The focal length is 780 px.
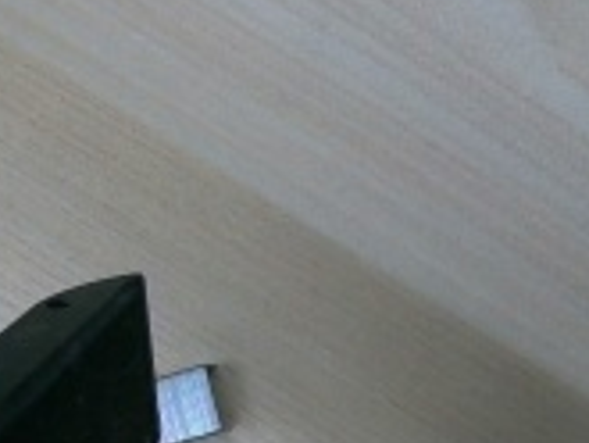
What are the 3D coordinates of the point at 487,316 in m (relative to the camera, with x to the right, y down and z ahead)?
(0.036, 0.018, 0.141)

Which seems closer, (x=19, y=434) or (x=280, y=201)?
(x=19, y=434)

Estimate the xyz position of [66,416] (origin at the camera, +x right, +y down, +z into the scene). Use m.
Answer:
(-0.021, 0.019, 0.078)

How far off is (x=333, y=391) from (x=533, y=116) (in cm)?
6.5

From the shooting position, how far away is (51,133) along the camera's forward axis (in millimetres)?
164

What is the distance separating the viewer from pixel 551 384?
5.39 inches

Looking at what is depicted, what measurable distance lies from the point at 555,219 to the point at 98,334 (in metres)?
0.09

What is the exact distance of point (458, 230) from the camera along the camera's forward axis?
0.14 m

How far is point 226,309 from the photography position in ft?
0.49

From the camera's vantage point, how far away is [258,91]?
0.16 meters

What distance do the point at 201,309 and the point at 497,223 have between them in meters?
0.06

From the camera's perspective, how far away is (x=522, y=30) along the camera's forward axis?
150mm

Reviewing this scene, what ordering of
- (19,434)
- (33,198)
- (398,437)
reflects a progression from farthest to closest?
(33,198) → (398,437) → (19,434)

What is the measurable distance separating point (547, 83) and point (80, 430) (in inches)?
4.27

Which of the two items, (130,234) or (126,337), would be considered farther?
(130,234)

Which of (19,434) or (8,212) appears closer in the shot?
(19,434)

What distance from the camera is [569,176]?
143 millimetres

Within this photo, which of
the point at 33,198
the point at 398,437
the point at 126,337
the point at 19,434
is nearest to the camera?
the point at 19,434

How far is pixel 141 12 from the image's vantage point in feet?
0.54

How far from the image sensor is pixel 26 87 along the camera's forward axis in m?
0.17

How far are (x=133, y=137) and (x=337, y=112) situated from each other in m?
0.04

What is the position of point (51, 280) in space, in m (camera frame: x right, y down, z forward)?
(-0.046, 0.012, 0.158)
